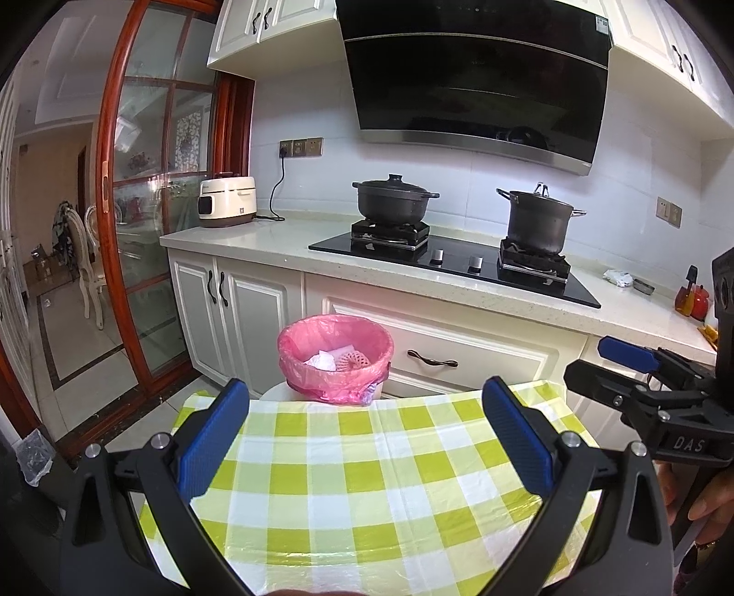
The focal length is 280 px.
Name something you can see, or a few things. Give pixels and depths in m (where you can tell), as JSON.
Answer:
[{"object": "trash bin", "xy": [336, 362], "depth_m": 0.636}, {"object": "cooktop", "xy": [454, 264], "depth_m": 0.696}, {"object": "kitchen counter", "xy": [285, 243], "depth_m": 0.825}, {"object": "tabletop", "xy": [376, 482], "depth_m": 0.359}, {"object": "small white wad", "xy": [617, 278]}]

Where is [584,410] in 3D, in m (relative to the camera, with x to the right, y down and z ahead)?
(0.589, 0.292, 0.553)

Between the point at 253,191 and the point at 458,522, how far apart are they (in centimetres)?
136.9

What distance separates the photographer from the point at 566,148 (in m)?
0.691

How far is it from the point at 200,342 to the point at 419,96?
1.339 meters

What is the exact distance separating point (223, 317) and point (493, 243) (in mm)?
1079

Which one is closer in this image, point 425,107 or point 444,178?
point 425,107

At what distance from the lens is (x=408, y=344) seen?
69.6cm

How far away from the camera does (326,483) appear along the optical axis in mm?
350

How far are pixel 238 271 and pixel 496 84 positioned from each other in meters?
1.047

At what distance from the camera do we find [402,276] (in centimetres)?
61.0

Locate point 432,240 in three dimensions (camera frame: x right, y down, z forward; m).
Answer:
(0.235, -0.216, 0.969)

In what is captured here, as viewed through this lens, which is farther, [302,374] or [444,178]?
[444,178]

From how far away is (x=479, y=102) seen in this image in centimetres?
71.5

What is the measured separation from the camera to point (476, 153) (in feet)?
3.105

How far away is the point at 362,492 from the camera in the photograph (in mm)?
340

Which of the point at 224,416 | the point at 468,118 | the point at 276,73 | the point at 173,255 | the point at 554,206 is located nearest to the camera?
the point at 224,416

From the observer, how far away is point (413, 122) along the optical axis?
87.2 cm
